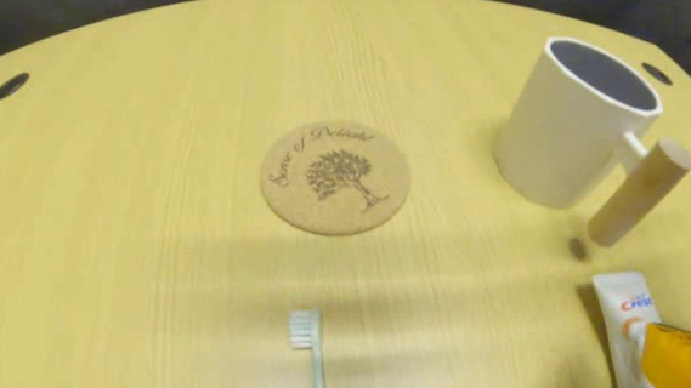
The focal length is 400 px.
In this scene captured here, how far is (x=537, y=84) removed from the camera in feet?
0.621

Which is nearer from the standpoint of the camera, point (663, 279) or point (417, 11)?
point (663, 279)

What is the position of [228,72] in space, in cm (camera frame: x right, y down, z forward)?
(-9.9, -12.3, 30.9)

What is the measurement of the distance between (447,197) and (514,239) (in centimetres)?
5.1

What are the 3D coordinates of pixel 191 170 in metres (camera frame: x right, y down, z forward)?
(-0.101, -0.020, 0.240)

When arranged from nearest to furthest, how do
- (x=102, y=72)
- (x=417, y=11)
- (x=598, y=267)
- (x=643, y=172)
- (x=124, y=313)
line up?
(x=643, y=172), (x=124, y=313), (x=598, y=267), (x=102, y=72), (x=417, y=11)

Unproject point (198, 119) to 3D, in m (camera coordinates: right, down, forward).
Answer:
(-0.109, -0.067, 0.270)

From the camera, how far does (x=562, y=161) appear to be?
19.7 centimetres

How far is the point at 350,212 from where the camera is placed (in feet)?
0.722

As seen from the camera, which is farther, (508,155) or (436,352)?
(508,155)

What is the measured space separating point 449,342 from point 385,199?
100mm

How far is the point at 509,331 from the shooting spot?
180mm

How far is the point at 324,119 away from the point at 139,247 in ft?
0.522

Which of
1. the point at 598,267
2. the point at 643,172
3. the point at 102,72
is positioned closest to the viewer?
the point at 643,172

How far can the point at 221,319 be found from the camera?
18.0cm

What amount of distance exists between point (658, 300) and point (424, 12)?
39.8 centimetres

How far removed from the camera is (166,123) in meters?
0.269

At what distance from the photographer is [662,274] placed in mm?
201

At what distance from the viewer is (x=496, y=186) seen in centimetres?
24.1

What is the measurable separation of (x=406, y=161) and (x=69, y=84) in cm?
35.4

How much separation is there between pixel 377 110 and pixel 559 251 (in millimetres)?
168

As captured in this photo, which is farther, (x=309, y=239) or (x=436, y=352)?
(x=309, y=239)

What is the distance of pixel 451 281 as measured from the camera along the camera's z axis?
0.198 metres
